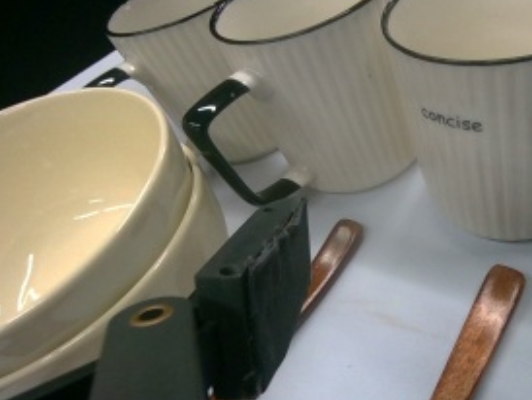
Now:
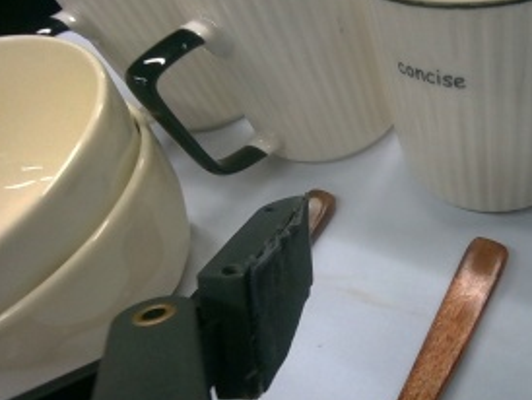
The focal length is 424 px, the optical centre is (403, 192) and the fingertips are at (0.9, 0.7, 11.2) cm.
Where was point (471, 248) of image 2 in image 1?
[490, 275]
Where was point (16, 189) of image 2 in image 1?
[81, 219]
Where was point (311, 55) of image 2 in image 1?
[342, 98]
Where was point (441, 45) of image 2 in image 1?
[460, 95]
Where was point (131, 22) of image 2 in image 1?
[183, 71]
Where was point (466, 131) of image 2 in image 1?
[484, 168]
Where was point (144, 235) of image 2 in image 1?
[195, 265]
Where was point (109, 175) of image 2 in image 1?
[168, 210]
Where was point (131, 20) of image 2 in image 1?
[183, 69]
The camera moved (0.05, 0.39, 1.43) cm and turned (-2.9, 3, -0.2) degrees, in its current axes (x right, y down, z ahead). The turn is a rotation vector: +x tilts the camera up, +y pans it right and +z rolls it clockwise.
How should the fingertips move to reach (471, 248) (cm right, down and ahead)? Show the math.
Same point in image 1: (490, 275)
Lens distortion: small
Without the rotation = (490, 275) rotated by (2.9, -3, 0.2) degrees = (466, 253)
Shift in x = 466 - 471 = -5 px, too small to triangulate
Estimated depth ≈ 16.5 cm
Right of the camera = (x - centre x) · depth / focal length = (471 - 403) · 16.5 / 424 = 2.6 cm
Down from the camera = (y - centre y) · depth / focal length = (248 - 192) · 16.5 / 424 = 2.2 cm
From the fingertips = (right, down, depth) - fingertips = (2.6, 2.2, 16.5) - (0.9, 0.7, 11.2) = (1.7, 1.5, 5.3) cm
Between the fingers? no
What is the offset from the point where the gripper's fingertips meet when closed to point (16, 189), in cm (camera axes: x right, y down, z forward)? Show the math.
Same point in image 1: (81, 219)
Lens distortion: small
Without the rotation = (81, 219) rotated by (2.9, -3, 0.2) degrees = (45, 197)
Shift in x = 45 - 16 = 29 px
Pixels from centre = 45 - 403 = -358 px
Depth = (focal length · move right - pixels from centre · move ahead) / shift = (424 · 0.05 - (-358) · 1.43) / 29 = (21.2 - (-511.94)) / 29 = 533.14 / 29 = 18.4 cm
Right of the camera ≈ -17.0 cm
Down from the camera ≈ -0.2 cm
From the fingertips = (right, down, depth) - fingertips = (-17.0, -0.2, 18.4) - (0.9, 0.7, 11.2) = (-17.9, -0.9, 7.2) cm
Between the fingers? no
